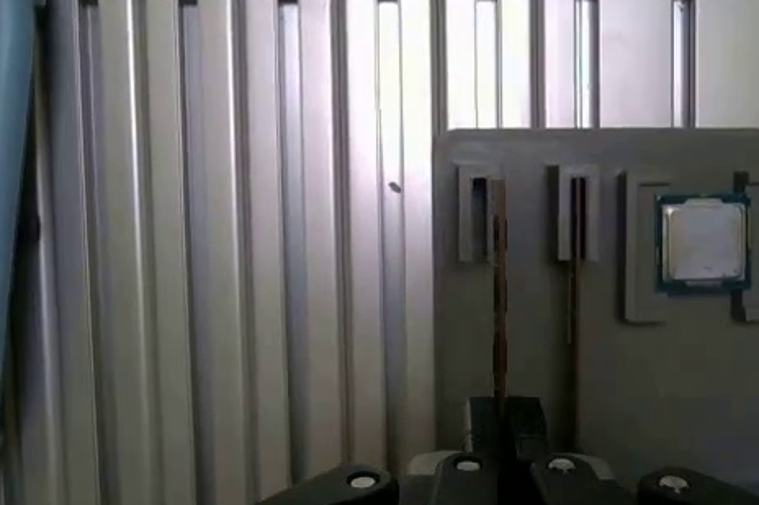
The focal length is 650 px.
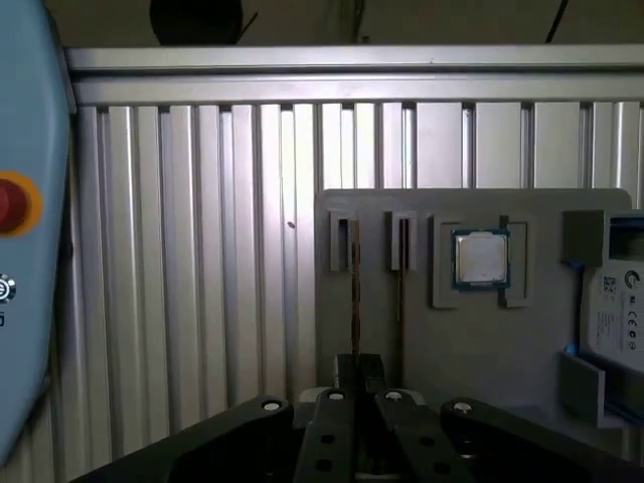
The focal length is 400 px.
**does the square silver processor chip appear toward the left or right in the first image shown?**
Right.

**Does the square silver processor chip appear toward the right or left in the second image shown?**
Right.

